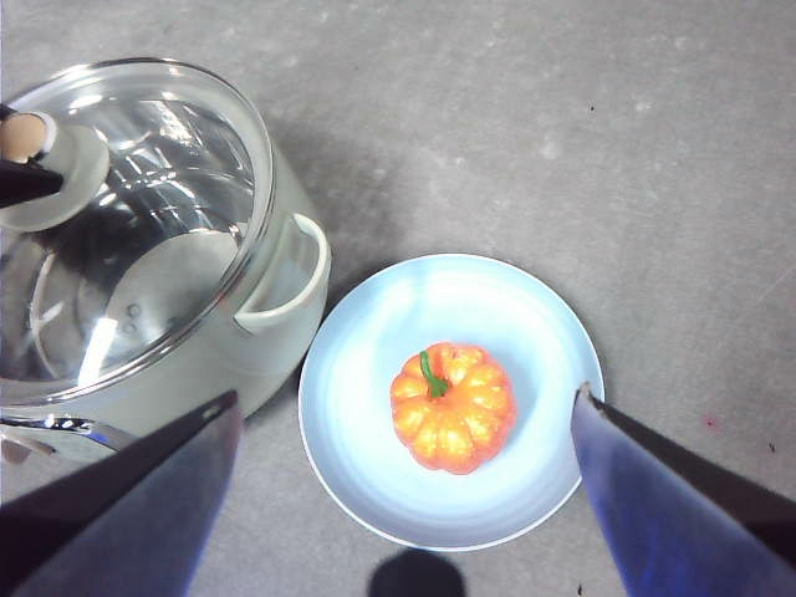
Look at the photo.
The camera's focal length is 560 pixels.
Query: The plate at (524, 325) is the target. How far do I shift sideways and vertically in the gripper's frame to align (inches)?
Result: You'd move 3.3 in to the right and 3.6 in down.
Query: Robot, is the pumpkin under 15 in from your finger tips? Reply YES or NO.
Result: YES
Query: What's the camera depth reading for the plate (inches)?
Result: Depth: 15.7 in.
